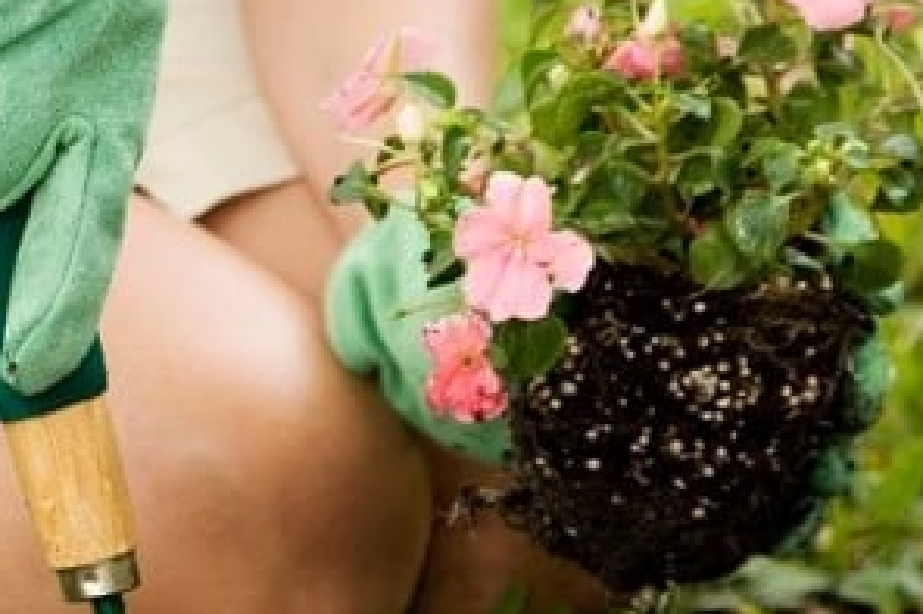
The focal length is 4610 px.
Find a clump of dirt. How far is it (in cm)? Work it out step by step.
Position in the image: (681, 425)
Endpoints: (519, 525), (862, 310)
Apparent span = √((862 − 519)² + (525 − 310)²) = 405 px
Actual span ≈ 10.8 cm
Depth = focal length × actual span / apparent span = 4610 × 10.8 / 405 = 122.9 cm
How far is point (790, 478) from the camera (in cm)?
124.5
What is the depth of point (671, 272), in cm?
121.3
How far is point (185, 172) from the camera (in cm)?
141.7
